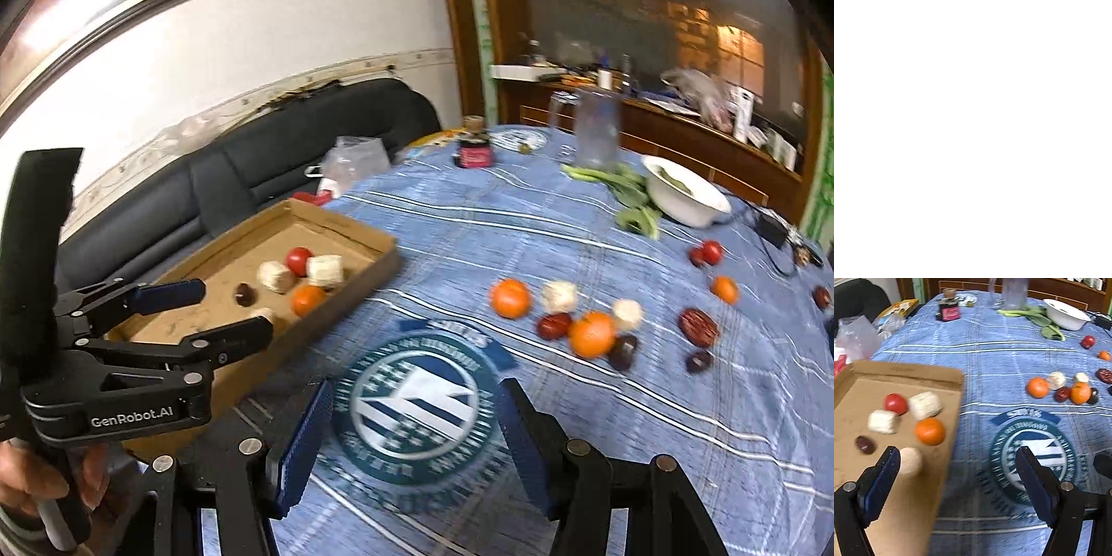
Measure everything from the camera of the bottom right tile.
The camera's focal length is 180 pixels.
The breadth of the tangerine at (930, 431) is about 35 mm.
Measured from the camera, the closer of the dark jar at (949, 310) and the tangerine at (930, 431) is the tangerine.
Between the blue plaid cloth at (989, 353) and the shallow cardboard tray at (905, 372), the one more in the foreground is the shallow cardboard tray.
